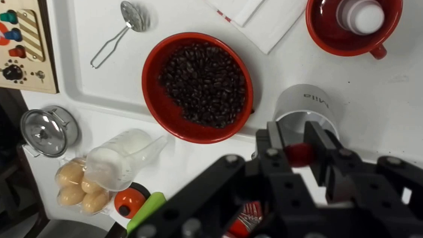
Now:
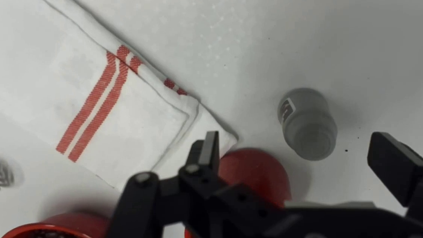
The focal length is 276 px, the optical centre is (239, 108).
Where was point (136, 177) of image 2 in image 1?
on the gripper
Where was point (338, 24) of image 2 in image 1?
out of view
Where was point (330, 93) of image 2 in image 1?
out of view
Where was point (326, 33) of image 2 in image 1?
out of view
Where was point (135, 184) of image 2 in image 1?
on the gripper
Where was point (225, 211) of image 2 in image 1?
on the gripper
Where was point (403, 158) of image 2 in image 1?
on the gripper
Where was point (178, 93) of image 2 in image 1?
out of view
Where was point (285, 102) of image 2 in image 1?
out of view
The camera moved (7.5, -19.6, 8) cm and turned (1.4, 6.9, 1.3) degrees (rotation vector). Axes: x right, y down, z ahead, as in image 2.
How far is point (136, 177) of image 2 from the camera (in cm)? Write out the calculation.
In image 1: it moves with the camera, so can't triangulate
Depth: about 10.8 cm
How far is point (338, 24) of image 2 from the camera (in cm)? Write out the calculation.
In image 1: out of view, so can't triangulate
Depth: about 22.9 cm
